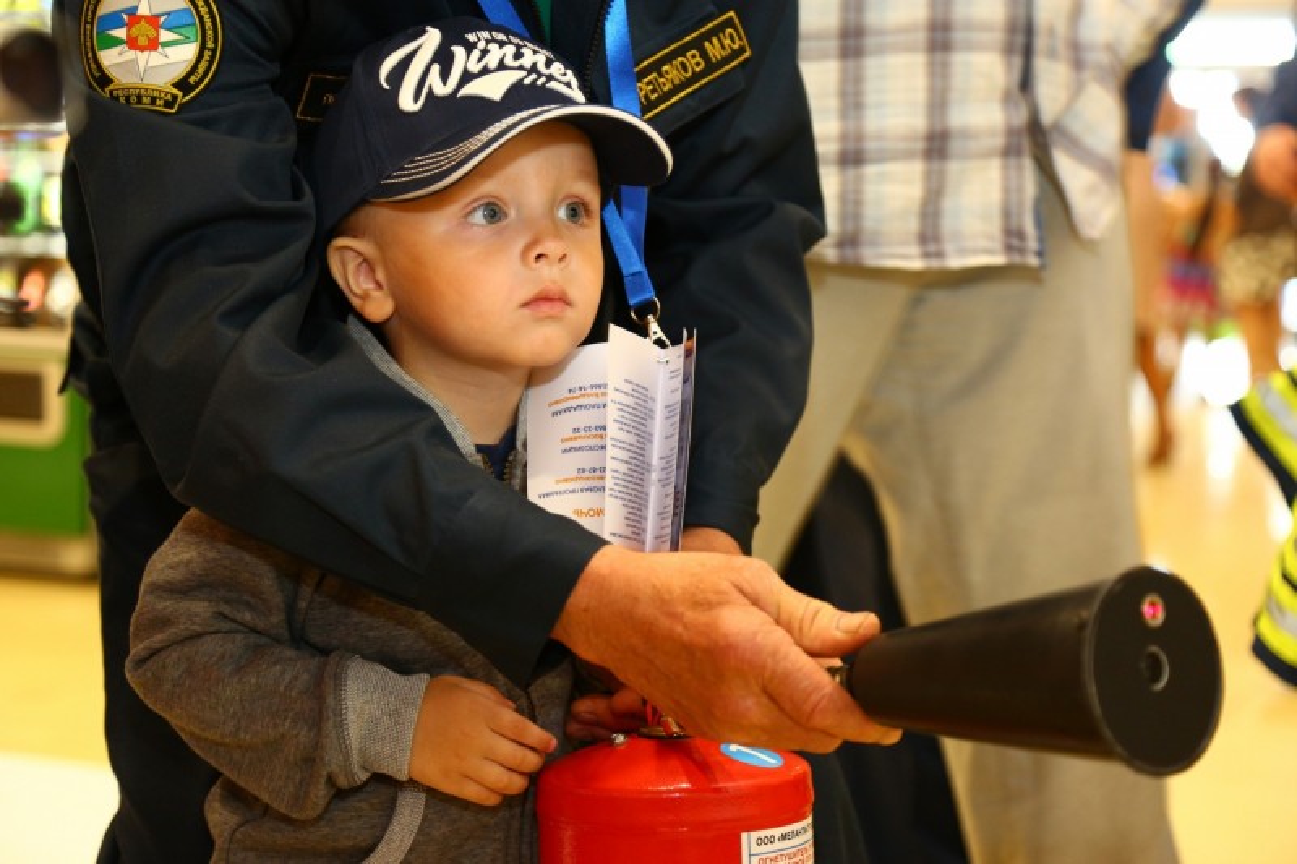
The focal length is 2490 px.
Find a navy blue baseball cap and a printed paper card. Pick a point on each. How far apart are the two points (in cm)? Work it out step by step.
Navy blue baseball cap: at (459, 115), depth ≈ 144.1 cm
Printed paper card: at (615, 440), depth ≈ 148.8 cm
Difference across the image ≈ 20.8 cm
Depth difference = 148.8 − 144.1 = 4.7 cm
Distance = √(difference across the image² + depth difference²) = √(20.8² + 4.7²) = 21.3 cm
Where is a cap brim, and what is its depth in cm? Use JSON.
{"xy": [599, 124], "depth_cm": 148.8}
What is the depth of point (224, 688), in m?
1.41
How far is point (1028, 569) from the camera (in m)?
2.14
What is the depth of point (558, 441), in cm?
152.0
